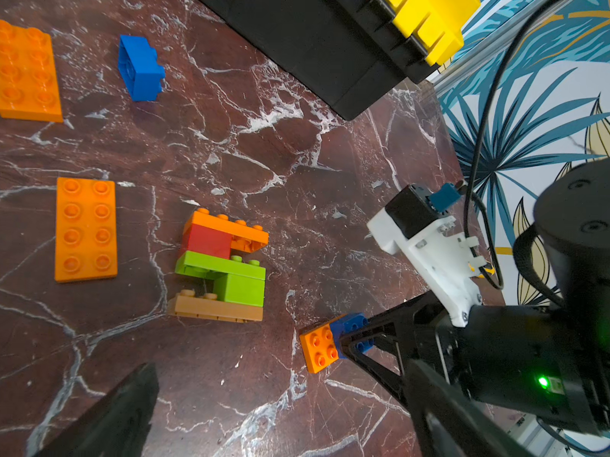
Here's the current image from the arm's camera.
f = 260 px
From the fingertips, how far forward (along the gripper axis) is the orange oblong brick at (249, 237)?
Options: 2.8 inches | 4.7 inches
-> 4.7 inches
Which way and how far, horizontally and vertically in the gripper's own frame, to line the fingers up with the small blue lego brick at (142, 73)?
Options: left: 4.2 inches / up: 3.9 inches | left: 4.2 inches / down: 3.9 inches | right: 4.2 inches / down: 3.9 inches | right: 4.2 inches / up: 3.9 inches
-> left: 4.2 inches / up: 3.9 inches
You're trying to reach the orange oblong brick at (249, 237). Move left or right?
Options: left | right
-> left
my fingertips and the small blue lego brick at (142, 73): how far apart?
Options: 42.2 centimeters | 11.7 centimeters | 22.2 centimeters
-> 22.2 centimeters
